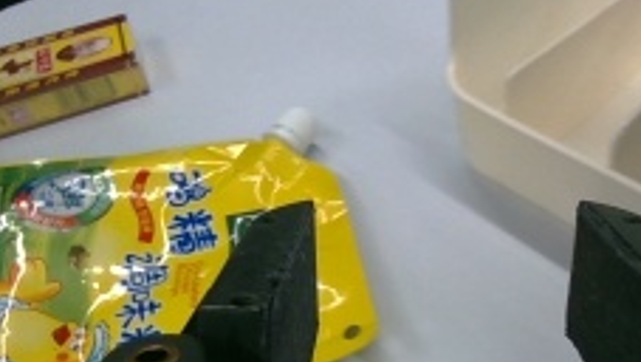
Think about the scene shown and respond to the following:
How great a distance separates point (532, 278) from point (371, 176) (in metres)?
0.093

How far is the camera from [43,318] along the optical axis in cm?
24.9

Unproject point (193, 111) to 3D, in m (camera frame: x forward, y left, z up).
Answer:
(0.358, 0.070, 0.038)

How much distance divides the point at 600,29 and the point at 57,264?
0.250 m

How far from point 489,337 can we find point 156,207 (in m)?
0.159

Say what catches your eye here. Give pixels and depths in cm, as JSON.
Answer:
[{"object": "pouch", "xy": [63, 267], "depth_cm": 26.4}]

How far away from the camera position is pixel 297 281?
0.087m

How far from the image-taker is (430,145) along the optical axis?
304 millimetres

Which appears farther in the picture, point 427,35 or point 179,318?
point 427,35

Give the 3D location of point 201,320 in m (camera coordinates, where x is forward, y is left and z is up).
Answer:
(0.073, 0.014, -0.016)

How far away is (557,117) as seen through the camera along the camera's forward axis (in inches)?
10.65

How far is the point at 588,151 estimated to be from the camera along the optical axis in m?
0.276

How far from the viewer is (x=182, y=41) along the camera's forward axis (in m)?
0.416

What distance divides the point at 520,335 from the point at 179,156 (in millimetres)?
181

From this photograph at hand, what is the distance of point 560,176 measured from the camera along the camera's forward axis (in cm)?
22.9

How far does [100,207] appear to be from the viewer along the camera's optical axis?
286mm

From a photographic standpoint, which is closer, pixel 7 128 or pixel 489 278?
pixel 489 278

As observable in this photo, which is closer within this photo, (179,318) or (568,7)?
(179,318)
